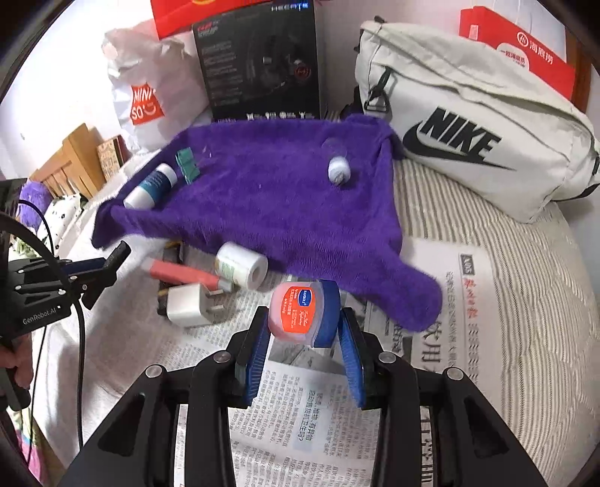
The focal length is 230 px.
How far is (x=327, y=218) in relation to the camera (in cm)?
21.0

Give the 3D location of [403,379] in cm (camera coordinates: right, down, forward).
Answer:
(3.2, 4.1, 6.2)

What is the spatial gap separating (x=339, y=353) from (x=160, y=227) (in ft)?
0.649

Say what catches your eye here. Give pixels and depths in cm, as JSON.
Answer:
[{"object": "blue lid", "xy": [328, 313], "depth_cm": 10.7}]

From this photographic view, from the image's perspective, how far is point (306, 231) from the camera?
20.3 cm

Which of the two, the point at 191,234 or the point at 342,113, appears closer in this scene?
the point at 191,234

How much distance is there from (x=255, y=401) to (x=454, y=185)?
12.28 inches

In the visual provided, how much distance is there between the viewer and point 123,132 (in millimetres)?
349

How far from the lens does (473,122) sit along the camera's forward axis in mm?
168

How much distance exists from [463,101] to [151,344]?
39.0cm

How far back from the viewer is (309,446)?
103 millimetres

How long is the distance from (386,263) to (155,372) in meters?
0.135

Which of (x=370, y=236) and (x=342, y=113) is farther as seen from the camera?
(x=342, y=113)

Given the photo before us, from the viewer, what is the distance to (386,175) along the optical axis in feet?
0.652

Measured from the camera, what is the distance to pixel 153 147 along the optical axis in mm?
371

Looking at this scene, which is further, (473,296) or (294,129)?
(294,129)

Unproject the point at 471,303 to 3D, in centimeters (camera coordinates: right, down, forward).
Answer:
(13.4, 3.9, 14.7)

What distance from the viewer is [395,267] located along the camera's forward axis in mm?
137
